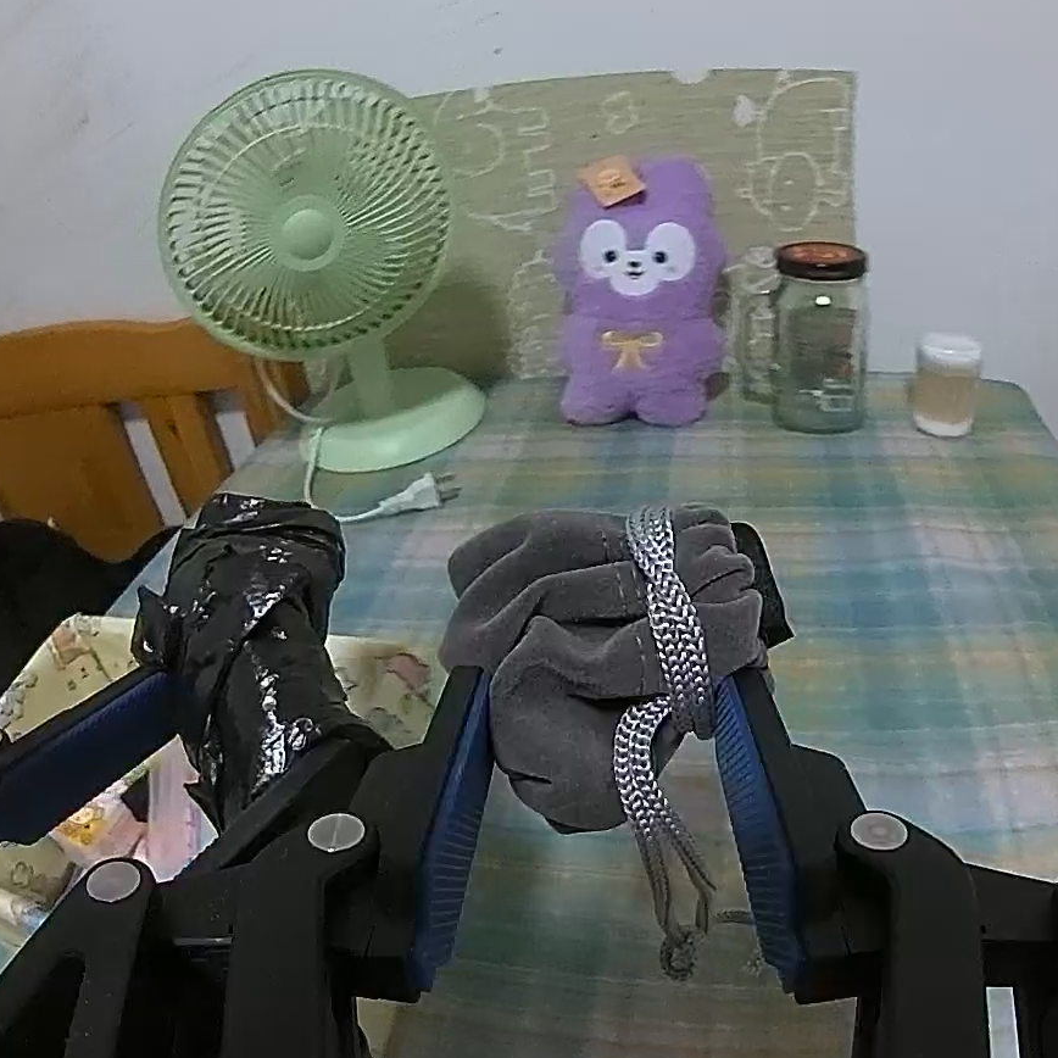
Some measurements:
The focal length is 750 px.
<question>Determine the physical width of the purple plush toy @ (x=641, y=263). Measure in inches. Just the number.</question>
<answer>5</answer>
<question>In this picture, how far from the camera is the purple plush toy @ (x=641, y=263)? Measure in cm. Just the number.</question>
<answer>57</answer>
